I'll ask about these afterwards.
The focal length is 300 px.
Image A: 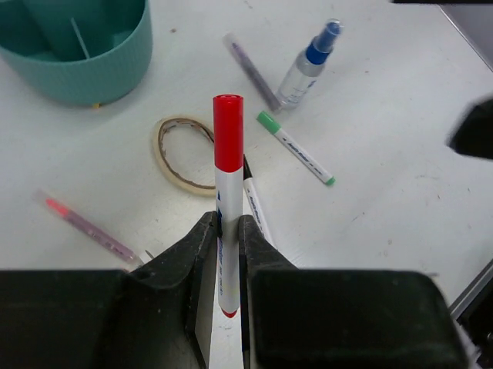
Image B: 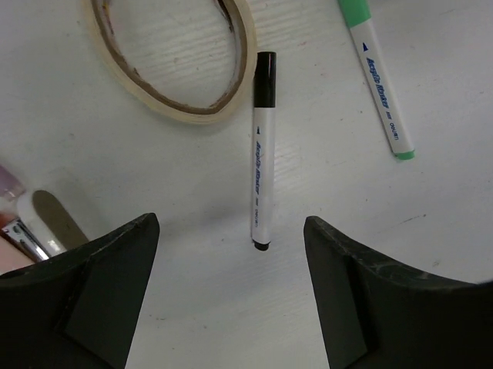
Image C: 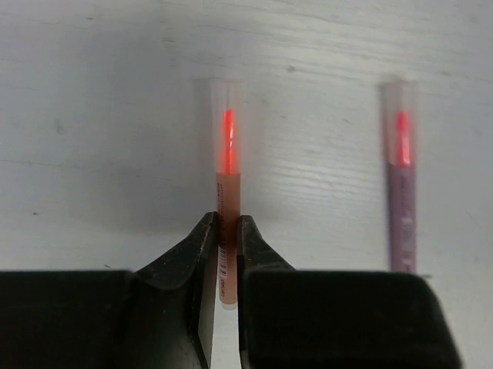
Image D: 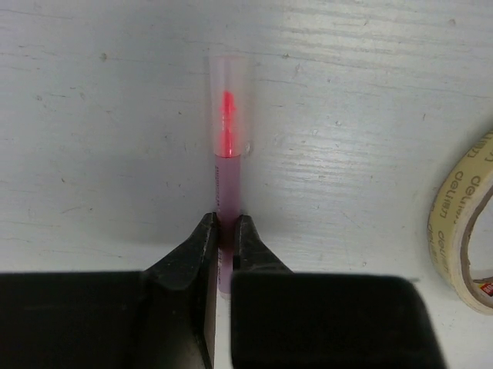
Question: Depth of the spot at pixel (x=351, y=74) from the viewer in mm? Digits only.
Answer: 122

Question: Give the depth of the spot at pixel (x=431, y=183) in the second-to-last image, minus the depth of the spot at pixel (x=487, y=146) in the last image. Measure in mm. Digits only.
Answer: 31

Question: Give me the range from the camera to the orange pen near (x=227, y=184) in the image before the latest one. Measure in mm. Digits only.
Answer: 140

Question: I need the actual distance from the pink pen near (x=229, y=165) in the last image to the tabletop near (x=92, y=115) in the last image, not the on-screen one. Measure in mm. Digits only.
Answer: 63

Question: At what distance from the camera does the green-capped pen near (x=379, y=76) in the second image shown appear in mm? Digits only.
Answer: 181

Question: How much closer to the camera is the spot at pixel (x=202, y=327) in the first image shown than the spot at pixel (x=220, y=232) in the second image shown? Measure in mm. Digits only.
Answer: 112

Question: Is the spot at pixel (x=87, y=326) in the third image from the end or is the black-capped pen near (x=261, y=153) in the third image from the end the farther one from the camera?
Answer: black-capped pen near (x=261, y=153) in the third image from the end

